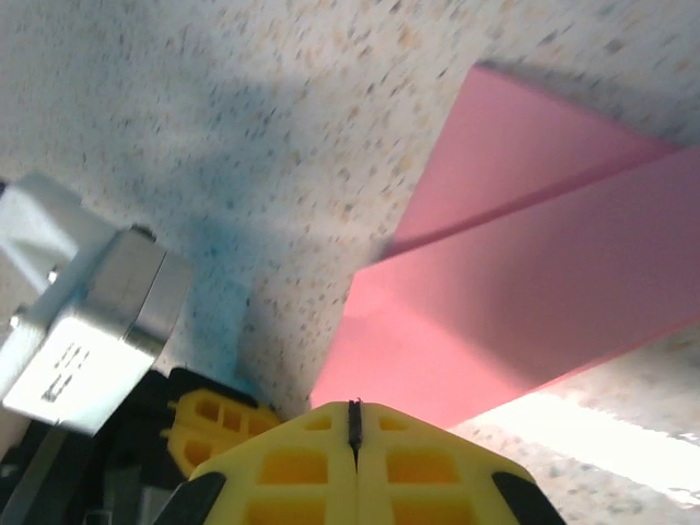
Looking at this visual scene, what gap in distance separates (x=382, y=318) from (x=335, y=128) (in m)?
0.064

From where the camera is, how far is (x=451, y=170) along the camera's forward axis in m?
0.117

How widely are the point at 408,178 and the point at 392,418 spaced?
71 millimetres

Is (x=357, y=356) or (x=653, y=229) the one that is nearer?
(x=653, y=229)

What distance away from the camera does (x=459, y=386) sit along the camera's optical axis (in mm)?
128

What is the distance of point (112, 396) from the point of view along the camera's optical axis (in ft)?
0.350

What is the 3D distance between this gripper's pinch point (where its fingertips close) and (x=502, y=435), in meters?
0.054

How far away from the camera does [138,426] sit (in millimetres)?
144

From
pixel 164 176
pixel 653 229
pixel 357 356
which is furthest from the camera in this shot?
pixel 164 176

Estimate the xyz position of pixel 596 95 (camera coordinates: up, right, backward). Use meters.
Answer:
(0.038, 0.054, -0.093)

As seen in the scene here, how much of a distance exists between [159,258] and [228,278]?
7.2 centimetres

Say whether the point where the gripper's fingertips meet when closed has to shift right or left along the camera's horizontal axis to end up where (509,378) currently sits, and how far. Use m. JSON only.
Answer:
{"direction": "right", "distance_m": 0.042}

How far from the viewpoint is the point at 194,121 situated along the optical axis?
0.607 feet

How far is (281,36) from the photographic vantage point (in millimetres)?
145

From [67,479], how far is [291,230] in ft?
0.337

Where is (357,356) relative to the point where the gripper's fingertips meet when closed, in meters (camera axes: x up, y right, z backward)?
(0.003, 0.001, -0.059)

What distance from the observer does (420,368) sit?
0.445 feet

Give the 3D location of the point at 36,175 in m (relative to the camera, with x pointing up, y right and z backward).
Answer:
(0.027, -0.092, -0.124)

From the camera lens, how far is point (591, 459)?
10.9 centimetres

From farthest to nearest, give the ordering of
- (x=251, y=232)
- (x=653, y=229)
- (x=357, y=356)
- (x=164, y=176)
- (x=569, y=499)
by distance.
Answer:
1. (x=164, y=176)
2. (x=251, y=232)
3. (x=357, y=356)
4. (x=569, y=499)
5. (x=653, y=229)

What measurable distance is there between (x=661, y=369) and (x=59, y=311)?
137 mm

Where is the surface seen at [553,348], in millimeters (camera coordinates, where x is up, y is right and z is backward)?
(-21, 52, -109)

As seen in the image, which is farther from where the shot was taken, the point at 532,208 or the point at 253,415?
the point at 253,415

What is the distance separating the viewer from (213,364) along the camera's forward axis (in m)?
0.213

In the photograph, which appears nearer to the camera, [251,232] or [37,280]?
[37,280]

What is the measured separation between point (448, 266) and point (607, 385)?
0.161 ft

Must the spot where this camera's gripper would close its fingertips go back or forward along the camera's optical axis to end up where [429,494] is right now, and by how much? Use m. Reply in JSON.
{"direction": "back", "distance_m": 0.035}
